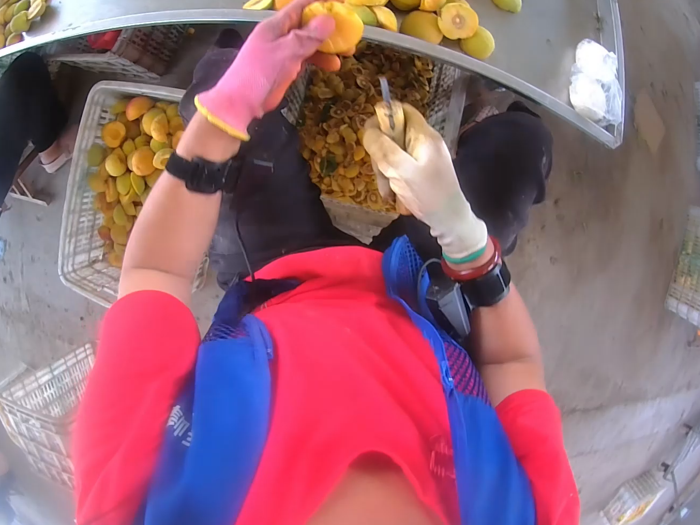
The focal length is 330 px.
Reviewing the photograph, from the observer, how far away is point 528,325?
335mm

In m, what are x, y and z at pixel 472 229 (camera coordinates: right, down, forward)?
(0.115, -0.031, 0.292)

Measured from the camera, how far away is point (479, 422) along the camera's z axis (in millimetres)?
226

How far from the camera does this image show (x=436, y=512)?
15.1 cm

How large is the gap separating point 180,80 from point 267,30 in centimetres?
76.4

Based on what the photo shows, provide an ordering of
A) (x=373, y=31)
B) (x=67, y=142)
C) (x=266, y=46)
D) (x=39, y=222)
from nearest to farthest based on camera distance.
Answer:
1. (x=266, y=46)
2. (x=373, y=31)
3. (x=67, y=142)
4. (x=39, y=222)

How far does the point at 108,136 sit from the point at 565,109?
960 mm

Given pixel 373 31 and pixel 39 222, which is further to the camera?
pixel 39 222

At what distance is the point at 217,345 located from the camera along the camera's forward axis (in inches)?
8.97

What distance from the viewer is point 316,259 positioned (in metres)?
0.437

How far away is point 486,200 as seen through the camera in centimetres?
42.0

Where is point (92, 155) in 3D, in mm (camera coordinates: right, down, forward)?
(-644, -281, 607)

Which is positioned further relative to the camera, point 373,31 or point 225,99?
point 373,31

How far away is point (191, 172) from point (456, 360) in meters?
0.307

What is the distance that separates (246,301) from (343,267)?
134 mm

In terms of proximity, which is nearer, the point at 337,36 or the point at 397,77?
the point at 337,36

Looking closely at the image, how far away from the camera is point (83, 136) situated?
1.803 feet

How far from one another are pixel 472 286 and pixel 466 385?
106mm

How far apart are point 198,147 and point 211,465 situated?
265 mm

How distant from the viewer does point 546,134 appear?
0.382m

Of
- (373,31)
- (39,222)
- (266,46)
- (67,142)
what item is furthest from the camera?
(39,222)

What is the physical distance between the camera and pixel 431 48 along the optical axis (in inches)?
15.20

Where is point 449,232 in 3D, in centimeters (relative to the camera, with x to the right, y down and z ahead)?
(9.3, -2.8, 29.4)
